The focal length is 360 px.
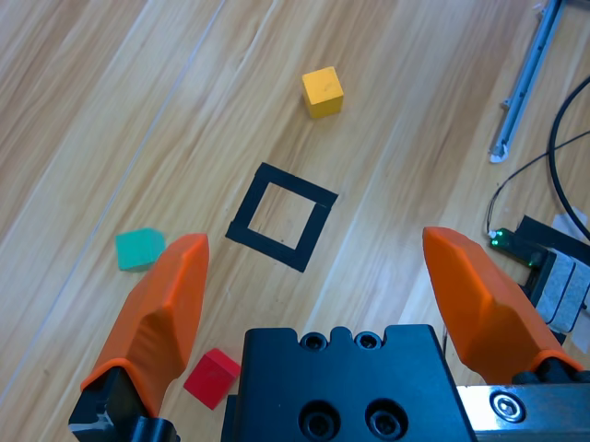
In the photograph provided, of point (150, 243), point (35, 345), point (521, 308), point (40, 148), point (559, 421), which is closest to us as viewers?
point (559, 421)

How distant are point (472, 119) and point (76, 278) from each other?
0.522 m

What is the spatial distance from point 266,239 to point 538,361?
1.178 ft

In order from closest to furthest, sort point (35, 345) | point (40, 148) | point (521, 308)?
point (521, 308)
point (35, 345)
point (40, 148)

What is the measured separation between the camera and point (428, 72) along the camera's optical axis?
456 millimetres

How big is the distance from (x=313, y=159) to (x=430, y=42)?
218mm

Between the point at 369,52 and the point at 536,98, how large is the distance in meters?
0.212

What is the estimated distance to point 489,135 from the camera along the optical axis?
435mm

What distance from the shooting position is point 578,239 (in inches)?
15.87

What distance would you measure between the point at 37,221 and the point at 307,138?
1.175ft

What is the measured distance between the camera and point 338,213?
1.410 feet

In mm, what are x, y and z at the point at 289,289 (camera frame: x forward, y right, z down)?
(417, -5, 76)

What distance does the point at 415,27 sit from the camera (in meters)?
0.470

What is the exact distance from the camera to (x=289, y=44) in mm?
478

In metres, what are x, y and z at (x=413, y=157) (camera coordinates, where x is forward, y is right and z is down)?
(0.436, 0.144, -0.081)

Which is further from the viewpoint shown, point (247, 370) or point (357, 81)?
point (357, 81)

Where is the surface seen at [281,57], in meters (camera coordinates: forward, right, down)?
(0.474, -0.016, -0.219)

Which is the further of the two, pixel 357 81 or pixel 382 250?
pixel 357 81

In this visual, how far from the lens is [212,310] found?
41.9 centimetres

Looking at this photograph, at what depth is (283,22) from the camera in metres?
0.484

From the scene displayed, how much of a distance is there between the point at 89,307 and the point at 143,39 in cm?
36.2

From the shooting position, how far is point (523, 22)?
0.460 meters
